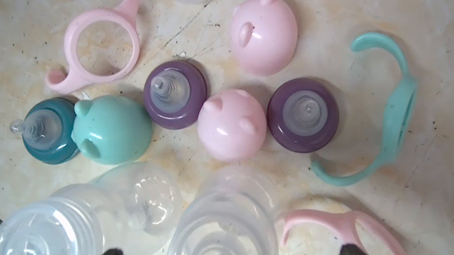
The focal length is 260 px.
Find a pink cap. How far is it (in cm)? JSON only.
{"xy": [232, 124], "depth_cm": 22.1}
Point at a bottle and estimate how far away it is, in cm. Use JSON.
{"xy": [39, 238], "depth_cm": 13.4}
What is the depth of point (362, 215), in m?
0.237
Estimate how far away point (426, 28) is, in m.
0.257
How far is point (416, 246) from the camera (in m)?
0.239
